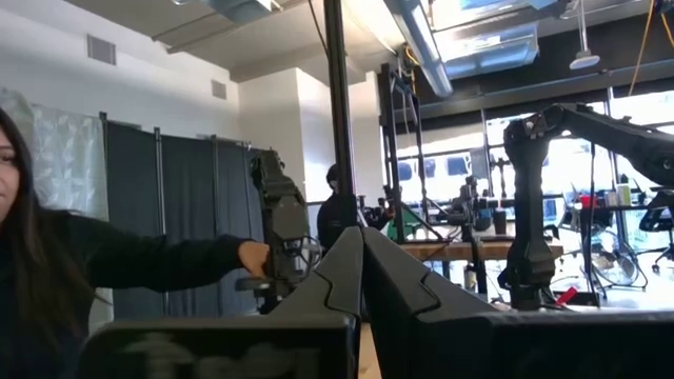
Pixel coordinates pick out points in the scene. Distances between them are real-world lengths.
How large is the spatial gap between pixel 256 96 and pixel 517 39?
10.083 ft

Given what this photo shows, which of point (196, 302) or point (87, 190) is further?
point (196, 302)

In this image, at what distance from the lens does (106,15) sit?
3012mm

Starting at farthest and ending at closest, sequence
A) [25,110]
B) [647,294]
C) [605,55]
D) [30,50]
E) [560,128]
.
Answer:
1. [605,55]
2. [647,294]
3. [30,50]
4. [25,110]
5. [560,128]

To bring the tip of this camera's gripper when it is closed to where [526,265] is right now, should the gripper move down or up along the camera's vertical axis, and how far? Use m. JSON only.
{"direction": "down", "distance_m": 0.131}

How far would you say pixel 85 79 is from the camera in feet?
9.076

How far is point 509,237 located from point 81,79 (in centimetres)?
328.4

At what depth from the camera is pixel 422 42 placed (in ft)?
9.897

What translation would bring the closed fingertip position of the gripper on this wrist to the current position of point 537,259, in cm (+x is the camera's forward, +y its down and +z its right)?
(54.3, 11.8, 37.7)

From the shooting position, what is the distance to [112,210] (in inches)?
88.84

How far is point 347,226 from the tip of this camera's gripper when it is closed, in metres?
0.697

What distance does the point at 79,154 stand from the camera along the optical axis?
2.017 m

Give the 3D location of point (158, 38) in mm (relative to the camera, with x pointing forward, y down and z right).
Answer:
(3398, -1492, -1759)

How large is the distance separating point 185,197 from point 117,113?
94.2 cm

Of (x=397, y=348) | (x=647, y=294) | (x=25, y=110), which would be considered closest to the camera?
(x=397, y=348)

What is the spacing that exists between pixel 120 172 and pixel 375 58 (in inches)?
116.16

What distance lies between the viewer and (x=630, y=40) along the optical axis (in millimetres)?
3655

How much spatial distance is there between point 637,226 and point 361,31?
11.528 feet

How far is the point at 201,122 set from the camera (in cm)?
369.3

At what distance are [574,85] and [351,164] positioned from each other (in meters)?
4.232

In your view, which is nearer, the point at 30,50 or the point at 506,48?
the point at 30,50

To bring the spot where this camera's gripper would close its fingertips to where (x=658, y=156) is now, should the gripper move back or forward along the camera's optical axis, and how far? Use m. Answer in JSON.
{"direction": "forward", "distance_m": 0.333}

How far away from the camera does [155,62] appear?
10.976 ft

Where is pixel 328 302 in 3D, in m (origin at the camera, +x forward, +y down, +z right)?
(0.062, 0.021, -0.001)

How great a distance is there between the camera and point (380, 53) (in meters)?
3.958

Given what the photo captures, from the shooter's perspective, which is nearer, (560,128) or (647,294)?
(560,128)

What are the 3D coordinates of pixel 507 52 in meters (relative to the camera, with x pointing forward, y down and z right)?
(3.905, -1.556, 1.973)
